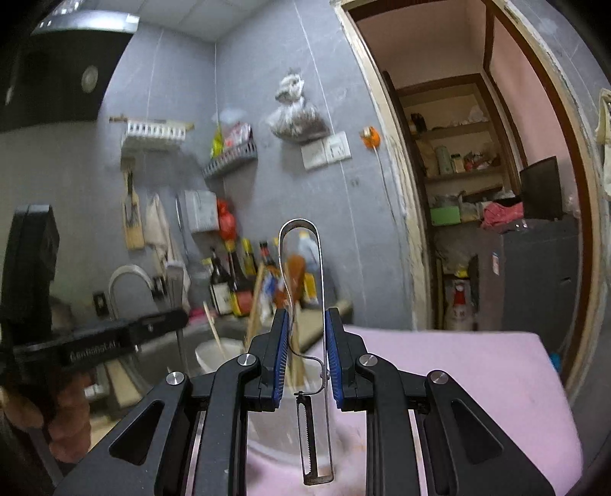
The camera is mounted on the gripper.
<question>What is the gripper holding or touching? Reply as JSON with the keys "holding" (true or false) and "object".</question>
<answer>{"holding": true, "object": "metal peeler"}</answer>
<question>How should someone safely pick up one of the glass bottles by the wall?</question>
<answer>Grip it firmly around the body and keep it upright so it doesn't slip or knock over its neighbours.</answer>
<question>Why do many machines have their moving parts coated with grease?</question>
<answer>Grease reduces friction and wear between the parts as they move against each other.</answer>
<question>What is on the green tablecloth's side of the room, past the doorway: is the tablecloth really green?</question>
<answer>No, the table surface is pink.</answer>
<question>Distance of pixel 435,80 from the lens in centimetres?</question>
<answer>129.6 centimeters</answer>
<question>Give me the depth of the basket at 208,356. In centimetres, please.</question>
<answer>26.4 centimeters</answer>
